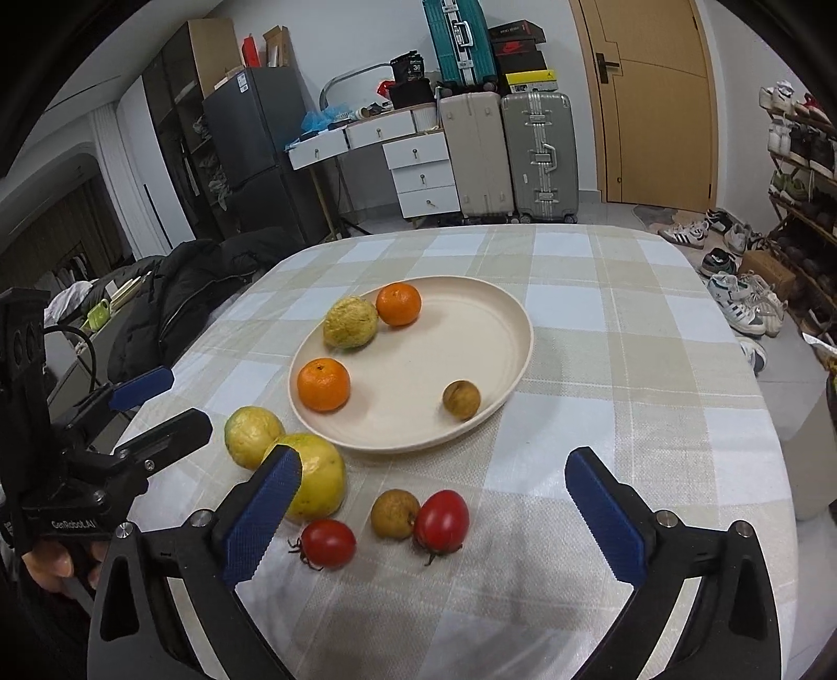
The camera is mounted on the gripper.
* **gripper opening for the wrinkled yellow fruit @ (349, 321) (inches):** 2.1
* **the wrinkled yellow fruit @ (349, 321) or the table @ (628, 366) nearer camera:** table
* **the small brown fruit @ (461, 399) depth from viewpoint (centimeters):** 20.8
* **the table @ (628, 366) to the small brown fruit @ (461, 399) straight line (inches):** 5.5
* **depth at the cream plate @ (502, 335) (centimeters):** 27.0
